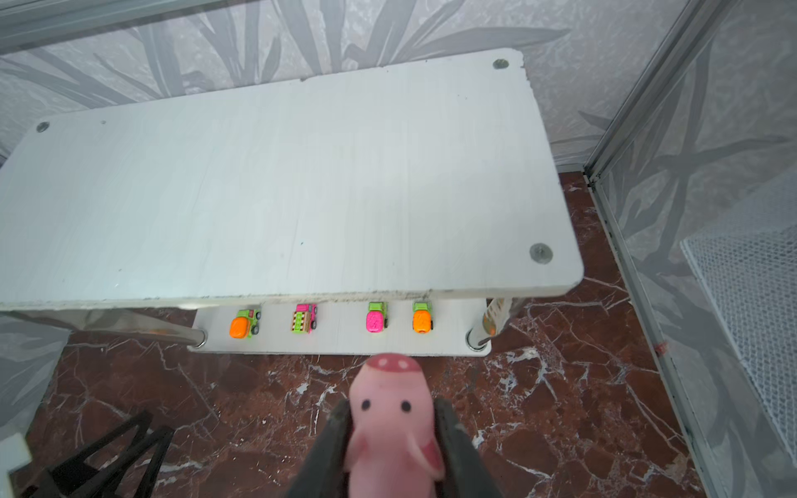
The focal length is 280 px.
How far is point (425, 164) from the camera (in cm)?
20.1
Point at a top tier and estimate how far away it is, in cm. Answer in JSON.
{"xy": [372, 184], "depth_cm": 20.1}
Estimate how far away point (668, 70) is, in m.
0.405
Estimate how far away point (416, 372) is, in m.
0.090
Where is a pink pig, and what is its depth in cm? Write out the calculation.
Pixel: (394, 462)
Edges: (353, 425), (433, 425)
Apparent size = 433 - 353 = 80 px
Real size ≈ 2.2 cm
Depth = focal length × real size / apparent size = 280 × 2.2 / 80 = 7.7 cm
